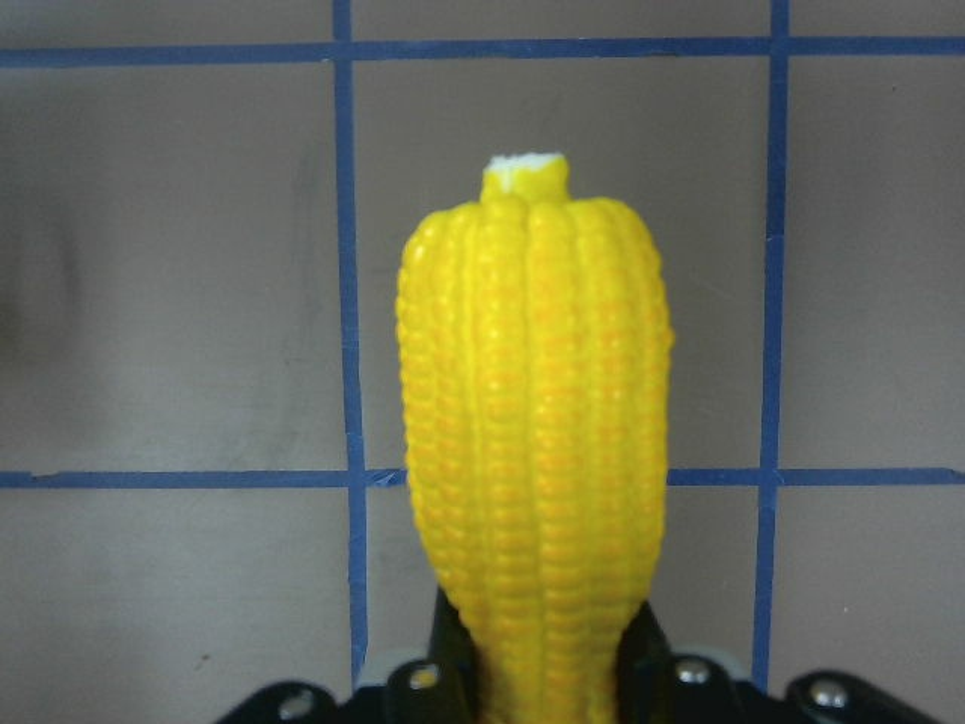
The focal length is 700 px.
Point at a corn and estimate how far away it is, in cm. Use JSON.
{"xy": [534, 332], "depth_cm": 11.8}
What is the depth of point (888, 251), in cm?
38.7
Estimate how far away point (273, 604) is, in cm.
41.4
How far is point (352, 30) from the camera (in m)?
0.38
